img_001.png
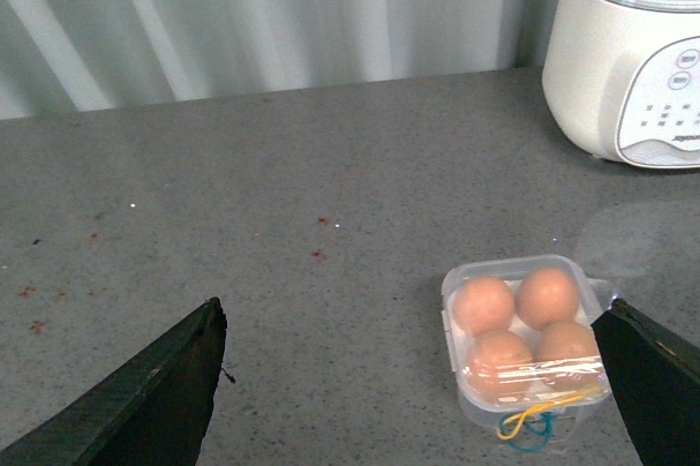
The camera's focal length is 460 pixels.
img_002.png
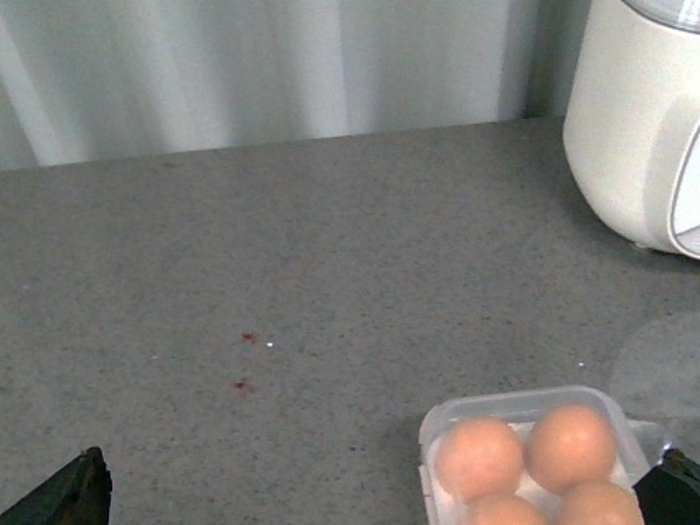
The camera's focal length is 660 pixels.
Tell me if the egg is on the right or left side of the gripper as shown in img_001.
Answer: right
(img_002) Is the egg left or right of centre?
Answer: right
